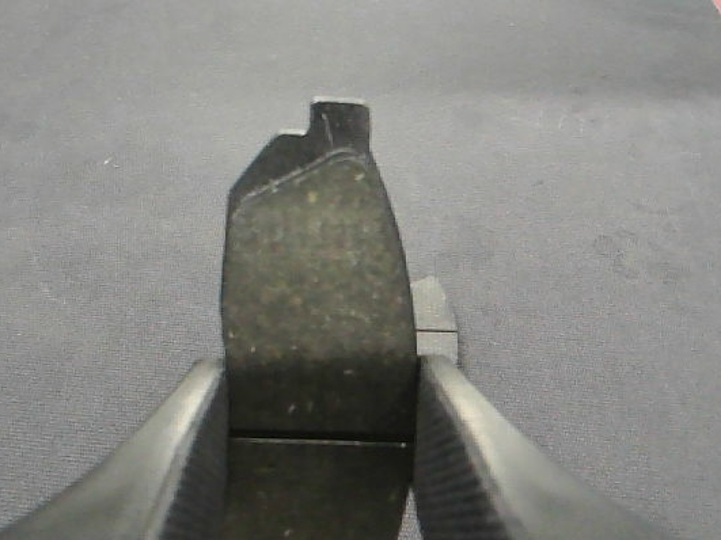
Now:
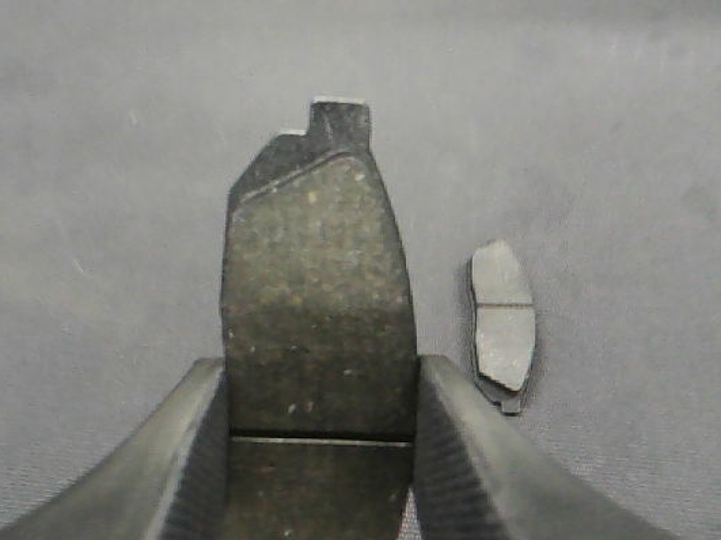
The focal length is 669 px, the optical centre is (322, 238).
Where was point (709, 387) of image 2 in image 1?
[608, 405]
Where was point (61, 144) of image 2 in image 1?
[38, 183]
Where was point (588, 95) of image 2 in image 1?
[515, 156]
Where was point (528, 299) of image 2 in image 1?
[453, 326]
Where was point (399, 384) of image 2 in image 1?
moved
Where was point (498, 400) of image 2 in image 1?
hidden
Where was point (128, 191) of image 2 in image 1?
[97, 227]
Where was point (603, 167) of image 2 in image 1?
[525, 217]
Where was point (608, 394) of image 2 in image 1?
[521, 409]
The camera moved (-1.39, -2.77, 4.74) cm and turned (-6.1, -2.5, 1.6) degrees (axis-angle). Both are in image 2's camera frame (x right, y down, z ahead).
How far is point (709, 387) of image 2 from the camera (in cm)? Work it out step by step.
Match in image 1: (608, 405)
Lens distortion: small
Corrected for the turn = (608, 405) rotated by (6.1, 2.5, -1.6) degrees = (641, 325)
Shift in x = 641 - 709 = -68 px
Pixels from centre = 641 - 322 = 319 px
Depth = (focal length · move right - pixels from centre · move ahead) / shift = (669 · (-1.39) - 319 · 4.74) / (-68) = (-929.91 - 1512.06) / (-68) = -2441.97 / (-68) = 35.9 cm
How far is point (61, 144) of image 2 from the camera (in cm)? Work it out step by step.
Match in image 1: (38, 183)
Lens distortion: small
Corrected for the turn = (38, 183) rotated by (6.1, 2.5, -1.6) degrees = (66, 120)
Shift in y = 120 - 144 = -24 px
Pixels from centre = 120 - 238 = -118 px
Depth = (focal length · move down - pixels from centre · move ahead) / shift = (669 · (-2.77) - (-118) · 4.74) / (-24) = (-1853.13 - (-559.32)) / (-24) = -1293.81 / (-24) = 53.9 cm
